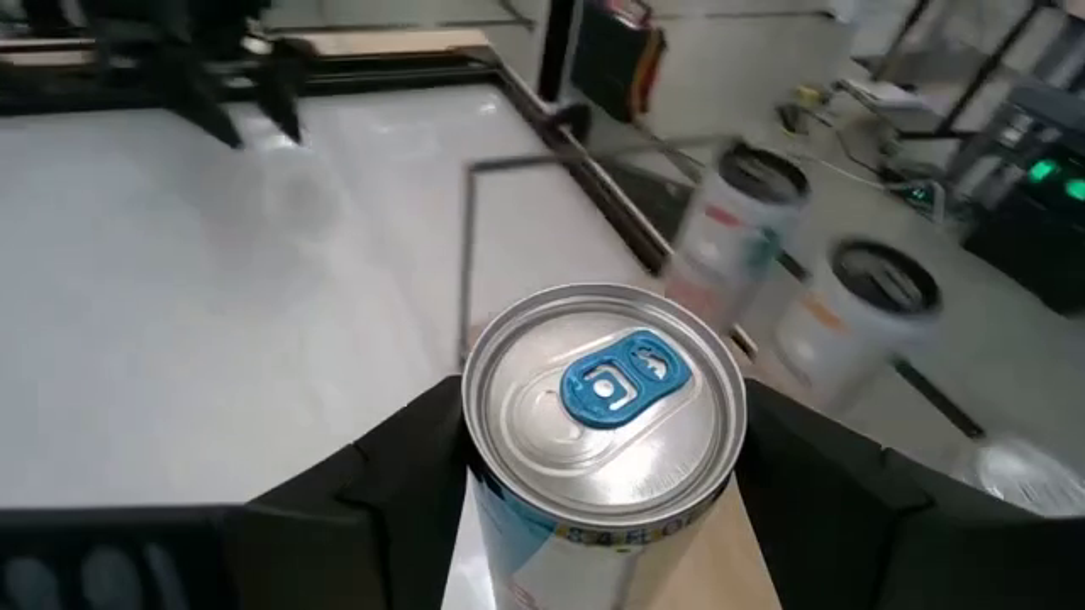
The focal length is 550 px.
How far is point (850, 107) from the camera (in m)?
3.092
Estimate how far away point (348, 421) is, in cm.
39.2
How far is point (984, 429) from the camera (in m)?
1.620
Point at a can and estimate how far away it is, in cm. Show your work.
Position in the image: (604, 390)
Edges: (477, 447), (740, 447)
Apparent size = 740 - 477 = 263 px
Real size ≈ 4.5 cm
Depth = focal length * real size / apparent size = 550 * 4.5 / 263 = 9.4 cm
